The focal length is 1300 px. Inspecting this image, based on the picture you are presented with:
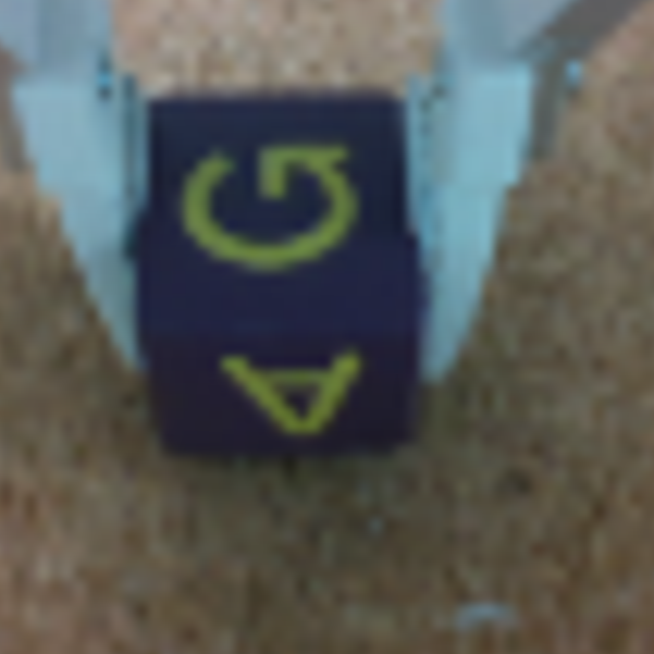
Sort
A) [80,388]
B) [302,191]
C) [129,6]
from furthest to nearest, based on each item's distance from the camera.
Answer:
[129,6]
[80,388]
[302,191]

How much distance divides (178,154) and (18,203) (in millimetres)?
44

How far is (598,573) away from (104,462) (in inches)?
2.65

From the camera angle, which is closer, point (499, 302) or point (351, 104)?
point (351, 104)

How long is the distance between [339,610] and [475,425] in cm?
3.2

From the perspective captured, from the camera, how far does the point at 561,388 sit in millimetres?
185

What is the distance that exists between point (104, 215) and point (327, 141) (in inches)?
1.15

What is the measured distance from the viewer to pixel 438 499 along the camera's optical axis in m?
0.176

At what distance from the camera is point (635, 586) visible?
6.75 inches

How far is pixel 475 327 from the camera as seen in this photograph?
18.9cm

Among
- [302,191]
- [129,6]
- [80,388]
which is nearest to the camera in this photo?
[302,191]

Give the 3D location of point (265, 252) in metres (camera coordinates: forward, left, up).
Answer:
(0.156, 0.007, 0.009)

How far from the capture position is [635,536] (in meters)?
0.175

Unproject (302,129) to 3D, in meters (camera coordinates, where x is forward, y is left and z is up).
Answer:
(0.162, 0.003, 0.025)

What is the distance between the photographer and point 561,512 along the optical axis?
17.6 centimetres

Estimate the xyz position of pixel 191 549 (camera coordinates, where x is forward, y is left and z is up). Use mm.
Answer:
(171, 18, -29)

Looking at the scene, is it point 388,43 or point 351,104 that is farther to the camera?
point 388,43

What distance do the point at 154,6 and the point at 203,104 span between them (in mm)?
56

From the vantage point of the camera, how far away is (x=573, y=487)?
0.178m

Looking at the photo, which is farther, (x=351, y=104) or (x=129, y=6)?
(x=129, y=6)

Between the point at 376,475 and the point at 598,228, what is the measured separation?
0.054 meters

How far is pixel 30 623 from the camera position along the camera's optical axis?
16.6 centimetres

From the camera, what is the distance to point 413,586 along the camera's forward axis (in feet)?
0.559
